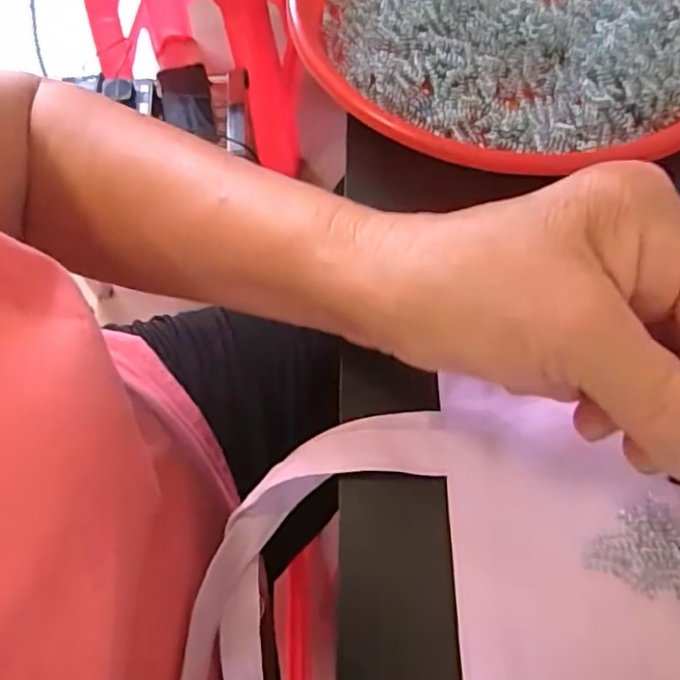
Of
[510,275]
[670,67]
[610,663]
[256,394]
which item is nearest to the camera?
[510,275]

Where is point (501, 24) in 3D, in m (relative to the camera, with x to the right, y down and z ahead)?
(0.086, -0.170, 0.336)

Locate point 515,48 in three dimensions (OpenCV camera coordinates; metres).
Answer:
(0.092, -0.155, 0.333)

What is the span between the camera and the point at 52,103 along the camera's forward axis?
29.0 centimetres

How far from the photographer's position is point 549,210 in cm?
17.9

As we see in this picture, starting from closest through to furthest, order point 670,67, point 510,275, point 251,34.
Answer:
point 510,275 < point 670,67 < point 251,34

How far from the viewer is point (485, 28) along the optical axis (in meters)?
0.335

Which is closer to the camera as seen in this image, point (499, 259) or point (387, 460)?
point (499, 259)

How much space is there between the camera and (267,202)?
0.228 m

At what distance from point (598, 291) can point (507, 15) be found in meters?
0.235

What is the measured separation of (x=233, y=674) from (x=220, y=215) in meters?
0.181

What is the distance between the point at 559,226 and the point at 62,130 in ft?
0.719

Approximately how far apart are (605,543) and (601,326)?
112 mm

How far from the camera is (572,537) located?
24.7 centimetres

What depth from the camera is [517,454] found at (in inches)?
10.00

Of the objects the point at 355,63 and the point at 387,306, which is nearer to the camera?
the point at 387,306

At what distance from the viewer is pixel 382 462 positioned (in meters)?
0.250

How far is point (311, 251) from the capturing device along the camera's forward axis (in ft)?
0.684

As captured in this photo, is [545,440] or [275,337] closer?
[545,440]

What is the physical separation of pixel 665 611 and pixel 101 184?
0.269m

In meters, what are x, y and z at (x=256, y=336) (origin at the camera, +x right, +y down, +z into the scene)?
(-0.064, -0.004, 0.486)

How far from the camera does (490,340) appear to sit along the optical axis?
18.3 centimetres

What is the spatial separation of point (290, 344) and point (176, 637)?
0.849ft
